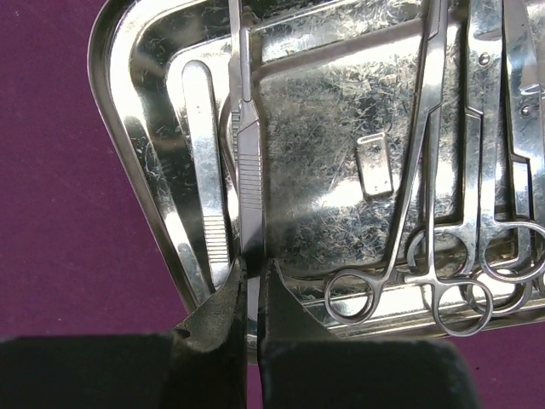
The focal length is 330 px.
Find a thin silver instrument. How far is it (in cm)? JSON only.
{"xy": [196, 74], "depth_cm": 12.2}
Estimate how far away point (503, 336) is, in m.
0.16
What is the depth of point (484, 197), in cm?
13.3
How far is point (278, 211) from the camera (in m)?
0.14
